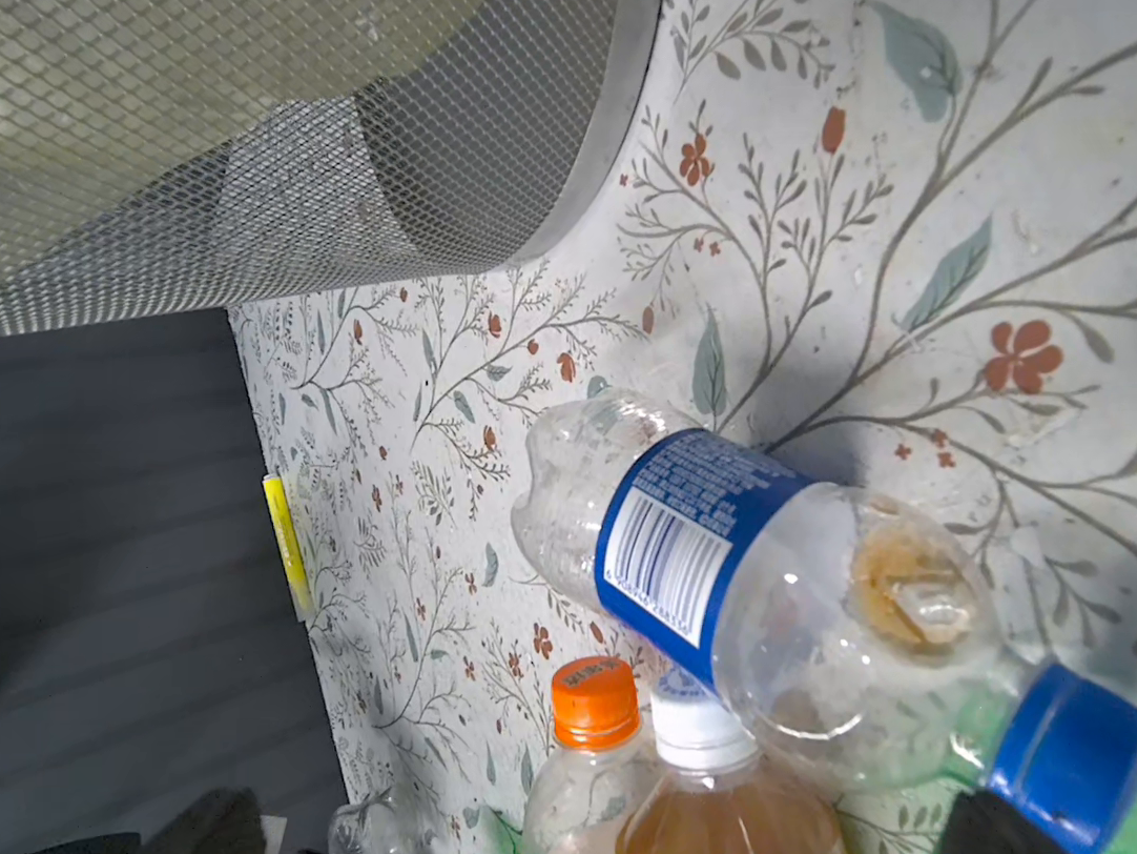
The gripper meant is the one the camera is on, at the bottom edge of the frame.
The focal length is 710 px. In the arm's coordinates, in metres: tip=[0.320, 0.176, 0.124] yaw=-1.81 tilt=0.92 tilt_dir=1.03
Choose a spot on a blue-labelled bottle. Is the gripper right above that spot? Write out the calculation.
Blue-labelled bottle: pixel (846, 601)
Spot straight below the gripper: (881, 665)
Gap right in the picture ≈ -0.009 m
Gap up in the picture ≈ 0.009 m
Picture right, in the arm's axes = (cos(yaw), sin(yaw)) = (cos(-1.81), sin(-1.81)) = (-0.237, -0.972)
Picture up, in the arm's axes = (-sin(yaw), cos(yaw)) = (0.972, -0.237)
Move = gap right × picture right + gap up × picture up = -0.009 × (-0.237, -0.972) + 0.009 × (0.972, -0.237) = (0.011, 0.007) m
Goal = tip + move = (0.320, 0.176) + (0.011, 0.007) = (0.331, 0.183) m
Length of the move = √(0.011² + 0.007²) = 0.013 m
Lined up (within 0.02 m)? 0.013 < 0.02, so yes
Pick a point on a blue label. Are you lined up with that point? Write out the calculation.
Blue label: pixel (699, 495)
Spot straight below the gripper: (881, 665)
Gap right in the picture ≈ -0.050 m
Gap up in the picture ≈ 0.019 m
Picture right, in the arm's axes = (cos(yaw), sin(yaw)) = (cos(-1.81), sin(-1.81)) = (-0.237, -0.972)
Picture up, in the arm's axes = (-sin(yaw), cos(yaw)) = (0.972, -0.237)
Move = gap right × picture right + gap up × picture up = -0.050 × (-0.237, -0.972) + 0.019 × (0.972, -0.237) = (0.030, 0.044) m
Goal = tip + move = (0.320, 0.176) + (0.030, 0.044) = (0.350, 0.220) m
Length of the move = √(0.030² + 0.044²) = 0.053 m
Lined up (within 0.02 m)? 0.053 ≥ 0.02, so no
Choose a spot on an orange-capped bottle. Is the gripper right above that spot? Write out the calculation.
Orange-capped bottle: pixel (601, 771)
Spot straight below the gripper: (881, 665)
Gap right in the picture ≈ -0.104 m
Gap up in the picture ≈ -0.089 m
Picture right, in the arm's axes = (cos(yaw), sin(yaw)) = (cos(-1.81), sin(-1.81)) = (-0.237, -0.972)
Picture up, in the arm's axes = (-sin(yaw), cos(yaw)) = (0.972, -0.237)
Move = gap right × picture right + gap up × picture up = -0.104 × (-0.237, -0.972) + (-0.089) × (0.972, -0.237) = (-0.062, 0.122) m
Goal = tip + move = (0.320, 0.176) + (-0.062, 0.122) = (0.258, 0.298) m
Length of the move = √((-0.062)² + 0.122²) = 0.137 m
Lined up (within 0.02 m)? 0.137 ≥ 0.02, so no
